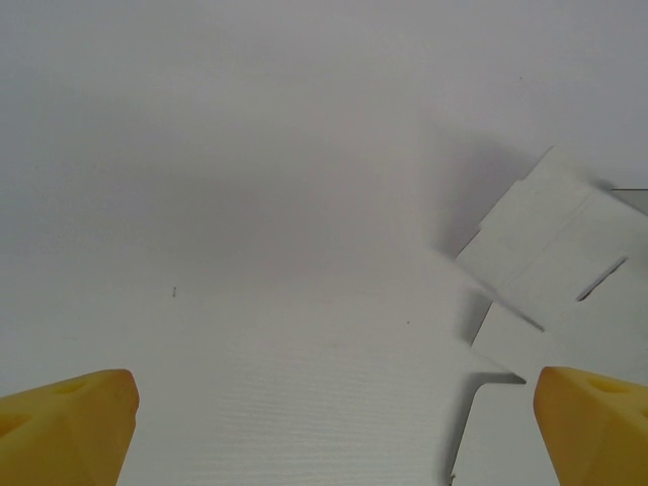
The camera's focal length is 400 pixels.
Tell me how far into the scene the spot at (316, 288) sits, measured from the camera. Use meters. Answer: Close to 0.256 meters.
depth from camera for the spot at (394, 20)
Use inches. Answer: I'd say 13.7 inches.
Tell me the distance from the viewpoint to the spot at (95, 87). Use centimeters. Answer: The camera is 24.8 centimeters from the spot at (95, 87).
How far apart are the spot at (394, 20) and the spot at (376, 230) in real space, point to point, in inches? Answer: My estimate is 7.9 inches.
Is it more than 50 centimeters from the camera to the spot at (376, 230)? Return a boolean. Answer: false
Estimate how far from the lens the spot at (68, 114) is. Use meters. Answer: Depth: 0.238 meters.
